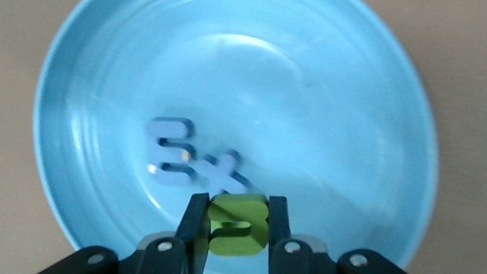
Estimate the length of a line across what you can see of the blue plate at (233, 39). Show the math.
Physical size ≈ 18.6 cm
Edges: (37, 96), (429, 110)
Size in pixels = √((429 − 37)² + (110 − 96)²) = 392 px
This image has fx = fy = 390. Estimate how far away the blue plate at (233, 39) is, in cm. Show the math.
Depth = focal length × physical size ÷ size in pixels = 390 × 18.6 ÷ 392 = 18.5 cm
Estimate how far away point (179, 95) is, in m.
0.203
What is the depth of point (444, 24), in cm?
17.6
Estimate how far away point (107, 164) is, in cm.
21.6
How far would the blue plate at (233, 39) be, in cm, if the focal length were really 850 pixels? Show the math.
Depth = focal length × physical size ÷ size in pixels = 850 × 18.6 ÷ 392 = 40.3 cm
